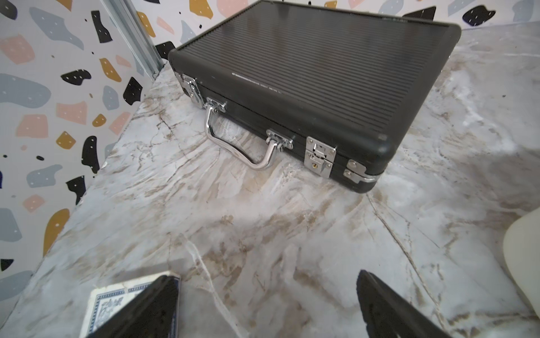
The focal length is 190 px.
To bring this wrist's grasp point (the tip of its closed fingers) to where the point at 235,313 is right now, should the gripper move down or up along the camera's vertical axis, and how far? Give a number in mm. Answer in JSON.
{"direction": "down", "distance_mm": 51}

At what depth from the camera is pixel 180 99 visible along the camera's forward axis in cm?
31.9

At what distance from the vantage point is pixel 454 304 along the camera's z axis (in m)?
0.135

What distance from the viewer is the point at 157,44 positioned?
0.384 m

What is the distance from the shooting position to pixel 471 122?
215 millimetres

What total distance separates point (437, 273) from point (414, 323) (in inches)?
4.78

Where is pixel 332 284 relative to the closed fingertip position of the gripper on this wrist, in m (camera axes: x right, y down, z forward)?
(0.052, 0.031, 0.056)

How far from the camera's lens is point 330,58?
0.201 metres

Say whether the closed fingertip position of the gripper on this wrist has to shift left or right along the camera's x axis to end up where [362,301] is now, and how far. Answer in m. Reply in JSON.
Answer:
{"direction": "right", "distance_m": 0.046}

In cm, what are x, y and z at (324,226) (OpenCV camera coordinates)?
(5.3, 4.3, 17.6)

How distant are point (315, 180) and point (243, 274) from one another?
0.110 metres

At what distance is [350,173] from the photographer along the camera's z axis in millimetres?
167

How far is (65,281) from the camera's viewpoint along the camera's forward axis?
181 mm

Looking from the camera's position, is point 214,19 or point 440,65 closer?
point 440,65

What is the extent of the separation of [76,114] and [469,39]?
0.617 m

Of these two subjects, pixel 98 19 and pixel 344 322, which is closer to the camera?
pixel 344 322

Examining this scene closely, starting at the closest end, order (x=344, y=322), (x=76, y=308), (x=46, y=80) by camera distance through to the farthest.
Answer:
(x=344, y=322) < (x=76, y=308) < (x=46, y=80)

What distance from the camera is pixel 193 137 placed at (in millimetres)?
264

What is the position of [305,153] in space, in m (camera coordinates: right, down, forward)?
(0.038, -0.021, 0.188)

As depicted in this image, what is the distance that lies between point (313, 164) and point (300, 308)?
11.6 cm

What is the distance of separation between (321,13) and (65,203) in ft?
1.416

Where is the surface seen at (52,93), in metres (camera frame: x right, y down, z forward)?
(-0.294, -0.108, 0.260)

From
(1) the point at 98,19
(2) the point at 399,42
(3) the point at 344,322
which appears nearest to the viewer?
(3) the point at 344,322

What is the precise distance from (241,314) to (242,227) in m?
0.066

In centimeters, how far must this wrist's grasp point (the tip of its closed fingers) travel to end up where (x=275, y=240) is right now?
8.0

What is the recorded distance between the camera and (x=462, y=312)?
5.21 inches

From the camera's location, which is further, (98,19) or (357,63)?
(98,19)
